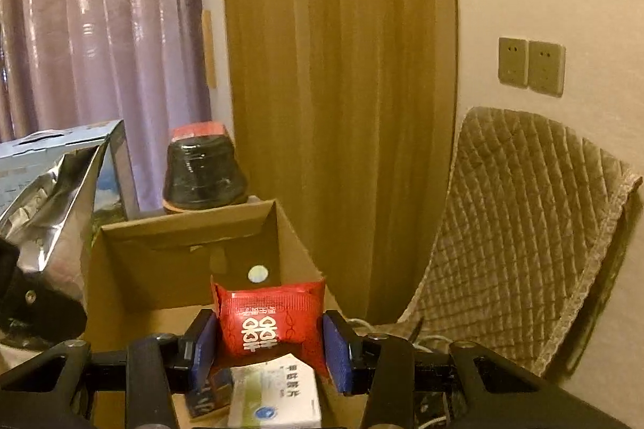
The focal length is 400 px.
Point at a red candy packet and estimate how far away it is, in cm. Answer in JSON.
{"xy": [262, 322], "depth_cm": 11.5}
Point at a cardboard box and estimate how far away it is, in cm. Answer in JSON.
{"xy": [5, 169], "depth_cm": 52.9}
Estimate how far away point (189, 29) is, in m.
1.335
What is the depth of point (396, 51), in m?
0.729
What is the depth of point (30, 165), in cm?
53.7
